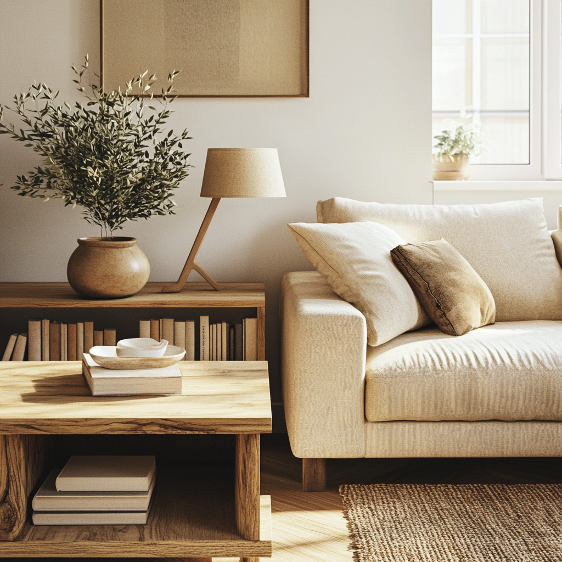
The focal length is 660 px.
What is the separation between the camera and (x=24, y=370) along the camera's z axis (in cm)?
184

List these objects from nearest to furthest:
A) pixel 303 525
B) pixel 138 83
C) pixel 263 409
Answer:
pixel 263 409 < pixel 303 525 < pixel 138 83

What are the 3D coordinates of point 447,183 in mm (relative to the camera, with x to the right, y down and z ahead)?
(753, -444, 2998)

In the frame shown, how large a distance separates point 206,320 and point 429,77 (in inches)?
57.6

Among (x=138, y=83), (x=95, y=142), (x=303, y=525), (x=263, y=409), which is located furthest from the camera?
(x=138, y=83)

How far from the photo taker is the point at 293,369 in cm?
210

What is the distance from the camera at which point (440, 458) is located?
2.47 meters

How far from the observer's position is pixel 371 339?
2180 millimetres

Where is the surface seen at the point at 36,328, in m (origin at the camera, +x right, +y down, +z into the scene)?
(-0.94, 0.18, 2.55)

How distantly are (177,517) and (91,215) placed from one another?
168cm

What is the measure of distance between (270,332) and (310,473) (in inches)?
37.2

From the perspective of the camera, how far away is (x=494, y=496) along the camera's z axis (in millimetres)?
2078

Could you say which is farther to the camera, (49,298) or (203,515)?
(49,298)

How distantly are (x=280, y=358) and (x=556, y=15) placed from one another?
81.3 inches

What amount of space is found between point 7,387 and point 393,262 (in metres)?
1.33

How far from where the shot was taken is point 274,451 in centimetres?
262

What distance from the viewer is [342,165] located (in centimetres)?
296

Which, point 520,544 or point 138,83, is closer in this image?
point 520,544

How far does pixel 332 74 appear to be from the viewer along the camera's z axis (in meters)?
2.92

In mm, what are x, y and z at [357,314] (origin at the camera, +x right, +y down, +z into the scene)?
(239, 105, 2064)

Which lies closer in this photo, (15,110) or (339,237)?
(339,237)

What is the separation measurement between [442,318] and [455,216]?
586mm

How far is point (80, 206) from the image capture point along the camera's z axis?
9.66ft
